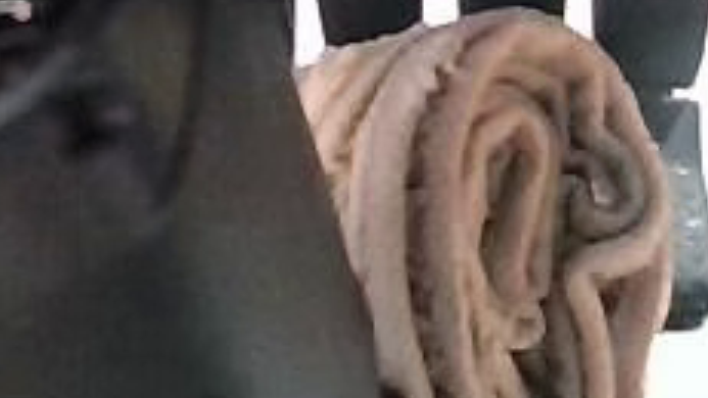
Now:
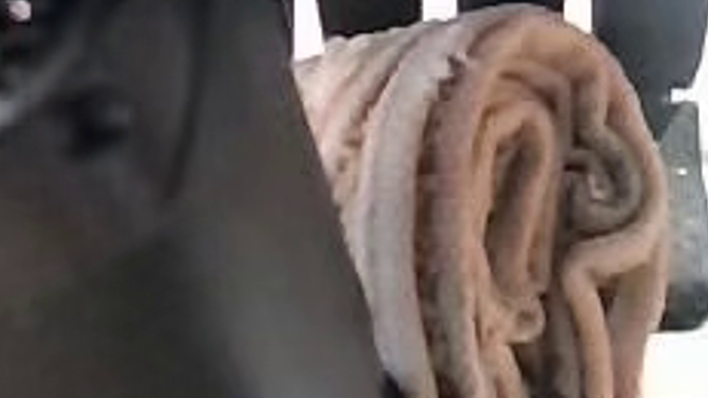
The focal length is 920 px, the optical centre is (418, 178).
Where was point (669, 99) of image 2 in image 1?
on the gripper
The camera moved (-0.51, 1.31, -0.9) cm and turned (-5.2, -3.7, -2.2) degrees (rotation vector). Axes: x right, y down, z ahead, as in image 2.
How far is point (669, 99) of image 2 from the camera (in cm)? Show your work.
In image 1: it moves with the camera, so can't triangulate
Estimated depth ≈ 12.2 cm
